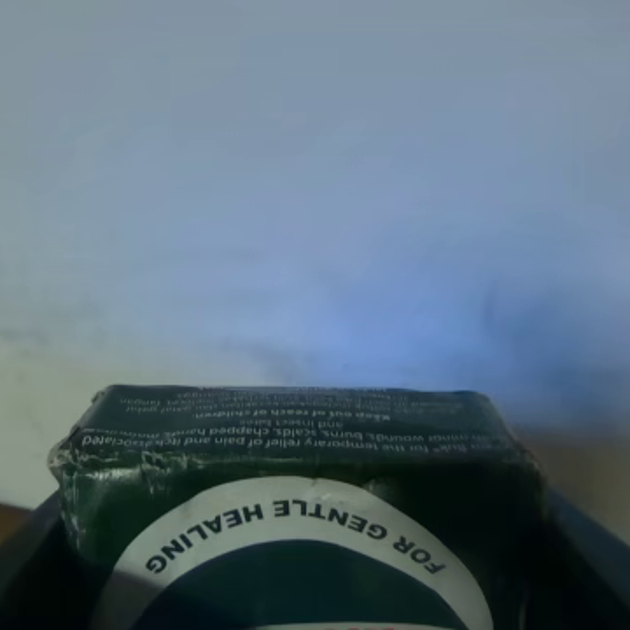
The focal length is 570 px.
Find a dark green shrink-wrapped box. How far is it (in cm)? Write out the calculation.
Location: (279, 508)
Endpoints: (63, 508), (543, 508)
Span in the image = 543 - 63 = 480 px
Physical span: about 6.3 cm
Distance = focal length * physical span / span in the image = 570 * 6.3 / 480 = 7.5 cm
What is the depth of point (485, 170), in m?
0.129
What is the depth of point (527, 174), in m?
0.126
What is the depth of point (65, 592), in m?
0.077
